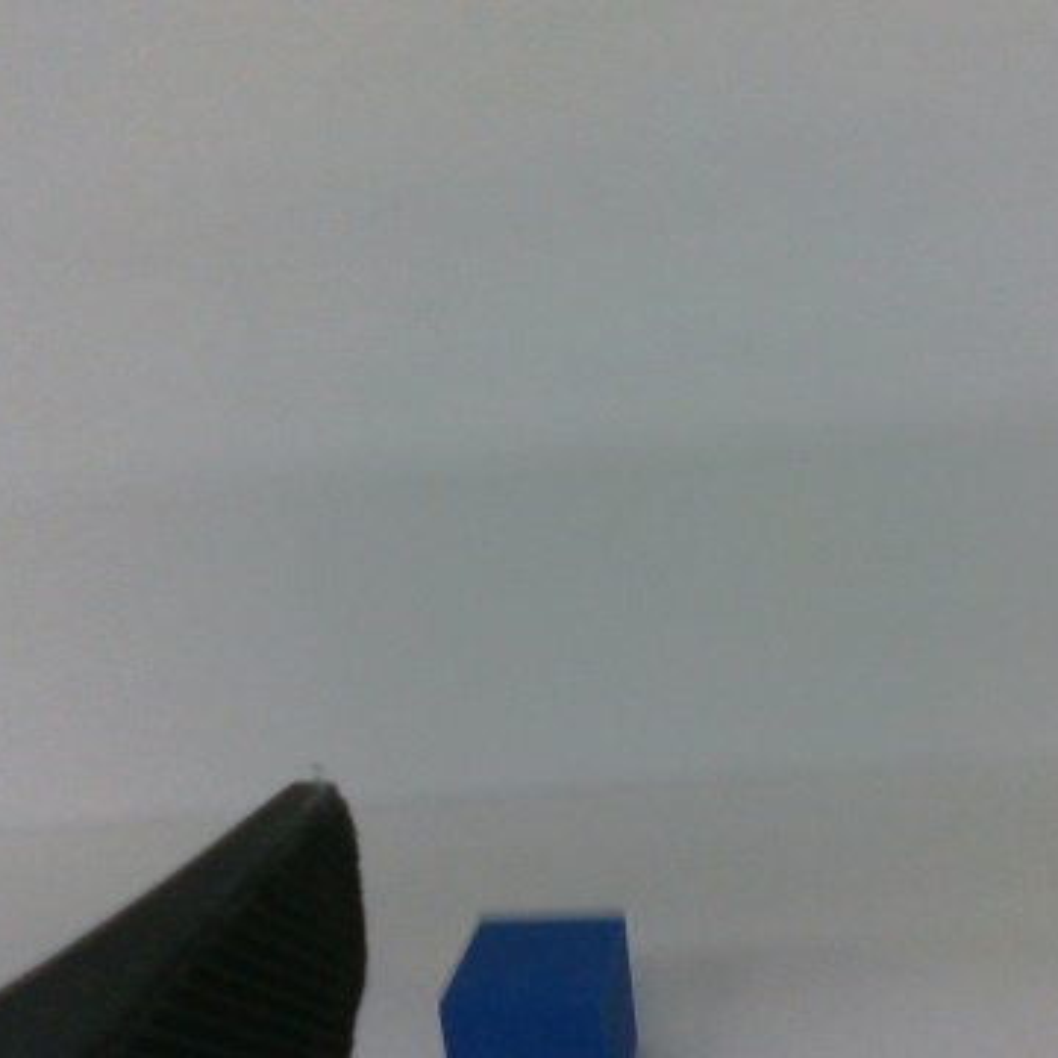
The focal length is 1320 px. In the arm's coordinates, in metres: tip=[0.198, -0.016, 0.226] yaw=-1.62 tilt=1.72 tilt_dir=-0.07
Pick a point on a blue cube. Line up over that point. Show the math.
Blue cube: at (539, 994)
Going straight down, the gripper lands: below the image
Gap right in the image ≈ -0.068 m
Gap up in the image ≈ 0.261 m
Image right, in the arm's axes = (cos(yaw), sin(yaw)) = (cos(-1.62), sin(-1.62)) = (-0.049, -0.999)
Image up, in the arm's axes = (-sin(yaw), cos(yaw)) = (0.999, -0.049)
Move = gap right × image right + gap up × image up = -0.068 × (-0.049, -0.999) + 0.261 × (0.999, -0.049) = (0.264, 0.055) m
Goal = tip + move = (0.198, -0.016) + (0.264, 0.055) = (0.462, 0.039) m
Length of the move = √(0.264² + 0.055²) = 0.270 m
Lined up already (within 0.02 m)? 0.270 ≥ 0.02, so no
